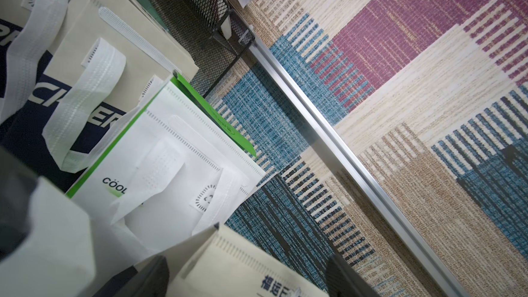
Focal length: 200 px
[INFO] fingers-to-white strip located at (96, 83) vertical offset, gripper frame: 5.9 centimeters up
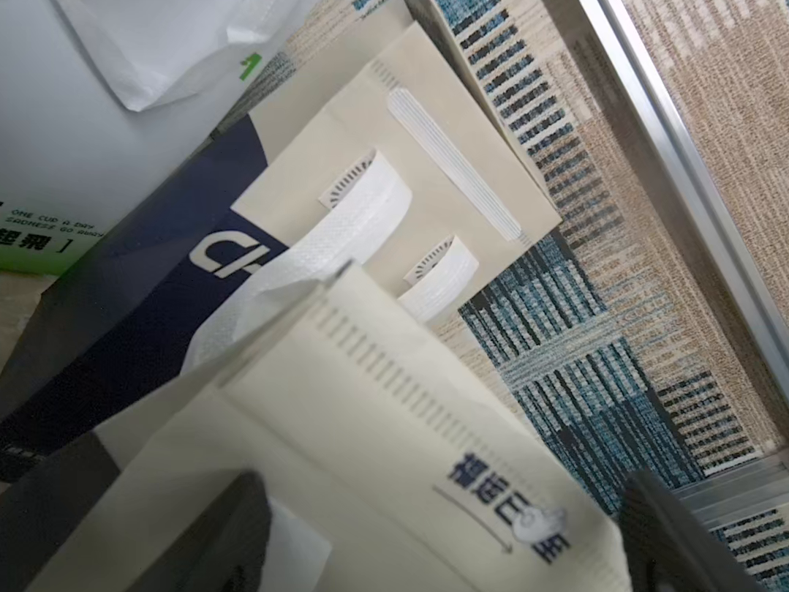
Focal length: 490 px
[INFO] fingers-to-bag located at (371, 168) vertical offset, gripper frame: 2.5 centimeters up
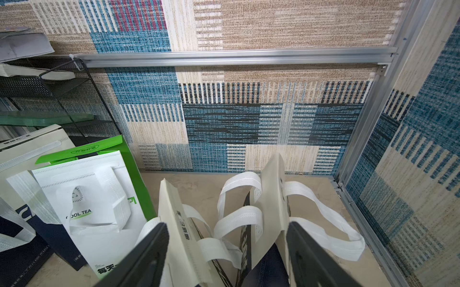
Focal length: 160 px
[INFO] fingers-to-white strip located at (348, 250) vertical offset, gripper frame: 13.3 centimeters down
